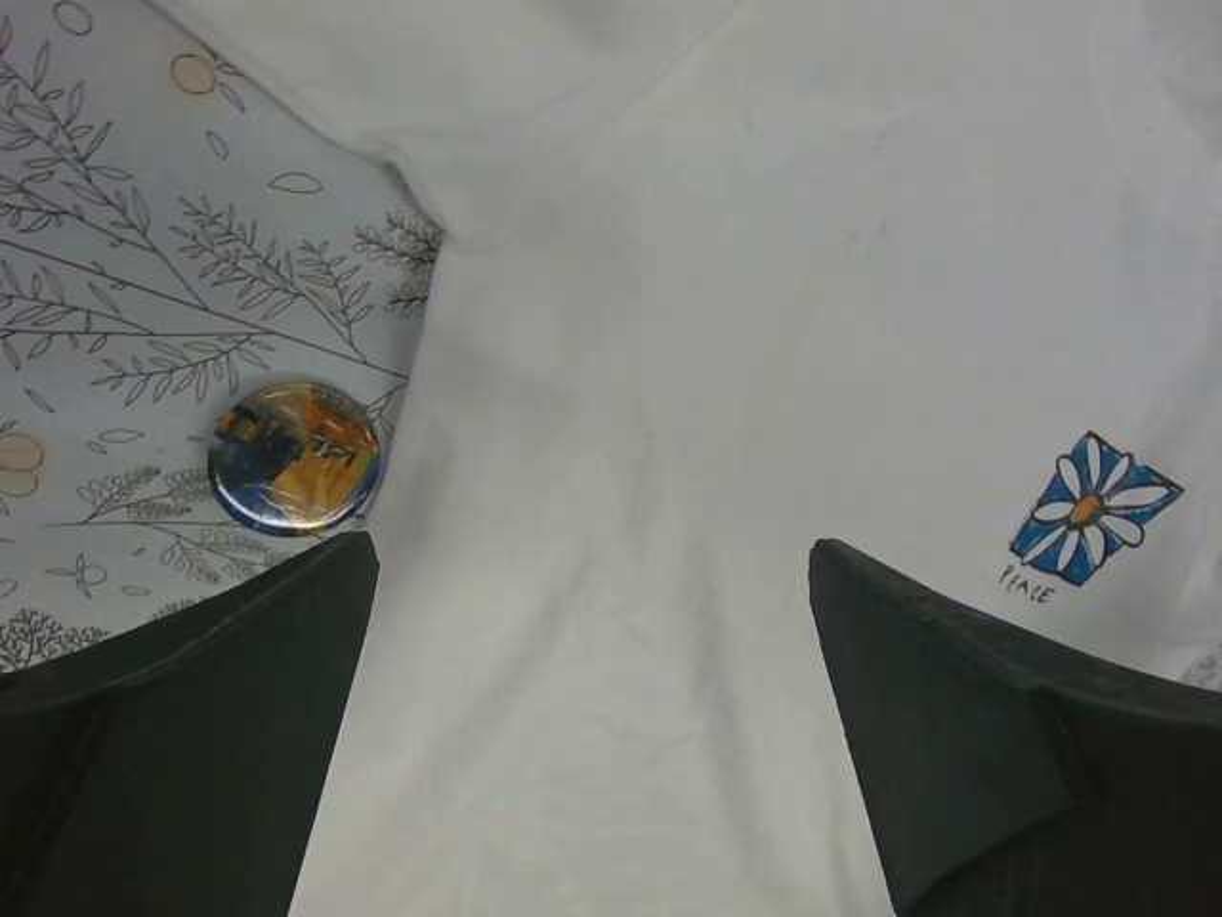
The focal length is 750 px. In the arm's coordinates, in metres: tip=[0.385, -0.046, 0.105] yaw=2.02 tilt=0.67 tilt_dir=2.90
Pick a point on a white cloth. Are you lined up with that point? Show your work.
White cloth: pixel (863, 291)
Spot straight below the gripper: (463, 430)
Offset right in the picture ≈ 0.143 m
Offset up in the picture ≈ 0.032 m
Picture right, in the arm's axes = (cos(yaw), sin(yaw)) = (cos(2.02), sin(2.02)) = (-0.434, 0.901)
Picture up, in the arm's axes = (-sin(yaw), cos(yaw)) = (-0.901, -0.434)
Move = offset right × picture right + offset up × picture up = 0.143 × (-0.434, 0.901) + 0.032 × (-0.901, -0.434) = (-0.091, 0.115) m
Target = tip + move = (0.385, -0.046) + (-0.091, 0.115) = (0.294, 0.069) m
Distance to move = √((-0.091)² + 0.115²) = 0.147 m
Lined up (within 0.02 m)? 0.147 ≥ 0.02, so no
